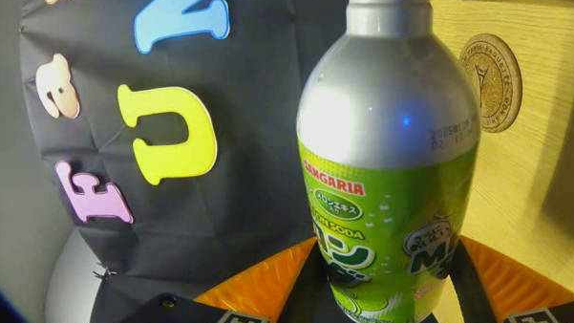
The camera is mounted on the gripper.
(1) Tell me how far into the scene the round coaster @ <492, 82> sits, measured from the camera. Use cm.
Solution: 22.1 centimetres
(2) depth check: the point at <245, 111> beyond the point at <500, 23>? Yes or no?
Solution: yes
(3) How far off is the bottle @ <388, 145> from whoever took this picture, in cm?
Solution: 7.8 centimetres
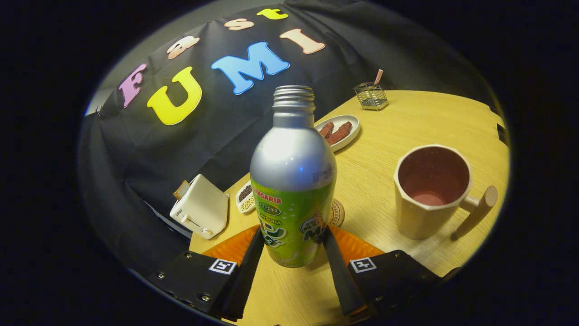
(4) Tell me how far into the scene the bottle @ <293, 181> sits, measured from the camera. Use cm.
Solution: 8.3 centimetres
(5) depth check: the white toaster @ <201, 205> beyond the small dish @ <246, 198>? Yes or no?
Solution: no
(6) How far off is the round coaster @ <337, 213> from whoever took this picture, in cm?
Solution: 22.6 centimetres
